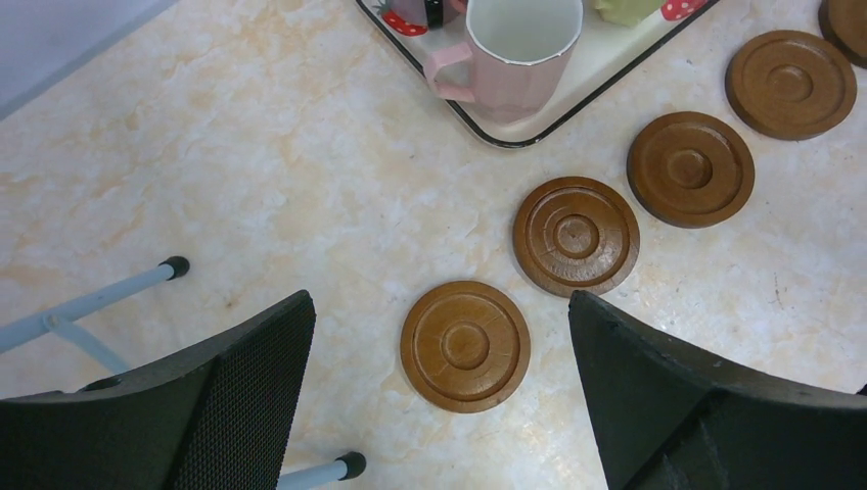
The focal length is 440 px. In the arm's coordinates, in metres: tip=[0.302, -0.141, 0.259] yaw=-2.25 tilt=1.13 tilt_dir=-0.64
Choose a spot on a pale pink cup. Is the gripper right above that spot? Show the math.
Pale pink cup: pixel (521, 31)
Going straight down, the gripper lands at: (460, 338)
Gap right in the image ≈ 0.053 m
Gap up in the image ≈ 0.240 m
Image right, in the arm's axes = (cos(yaw), sin(yaw)) = (cos(-2.25), sin(-2.25)) = (-0.628, -0.778)
Image up, in the arm's axes = (-sin(yaw), cos(yaw)) = (0.778, -0.628)
Move = gap right × image right + gap up × image up = 0.053 × (-0.628, -0.778) + 0.240 × (0.778, -0.628) = (0.153, -0.192) m
New position = tip + move = (0.302, -0.141) + (0.153, -0.192) = (0.455, -0.333) m
Distance to move = √(0.153² + (-0.192)²) = 0.246 m
Lined up (within 0.02 m)? 0.246 ≥ 0.02, so no
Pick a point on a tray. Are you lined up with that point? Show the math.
Tray: pixel (615, 46)
Going straight down, the gripper lands at: (460, 338)
Gap right in the image ≈ 0.154 m
Gap up in the image ≈ 0.280 m
Image right, in the arm's axes = (cos(yaw), sin(yaw)) = (cos(-2.25), sin(-2.25)) = (-0.628, -0.778)
Image up, in the arm's axes = (-sin(yaw), cos(yaw)) = (0.778, -0.628)
Move = gap right × image right + gap up × image up = 0.154 × (-0.628, -0.778) + 0.280 × (0.778, -0.628) = (0.121, -0.296) m
New position = tip + move = (0.302, -0.141) + (0.121, -0.296) = (0.423, -0.437) m
Distance to move = √(0.121² + (-0.296)²) = 0.320 m
Lined up (within 0.02 m)? 0.320 ≥ 0.02, so no
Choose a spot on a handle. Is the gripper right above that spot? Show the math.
Handle: pixel (453, 55)
Going straight down, the gripper lands at: (460, 338)
Gap right in the image ≈ -0.001 m
Gap up in the image ≈ 0.201 m
Image right, in the arm's axes = (cos(yaw), sin(yaw)) = (cos(-2.25), sin(-2.25)) = (-0.628, -0.778)
Image up, in the arm's axes = (-sin(yaw), cos(yaw)) = (0.778, -0.628)
Move = gap right × image right + gap up × image up = -0.001 × (-0.628, -0.778) + 0.201 × (0.778, -0.628) = (0.157, -0.125) m
New position = tip + move = (0.302, -0.141) + (0.157, -0.125) = (0.459, -0.266) m
Distance to move = √(0.157² + (-0.125)²) = 0.201 m
Lined up (within 0.02 m)? 0.201 ≥ 0.02, so no
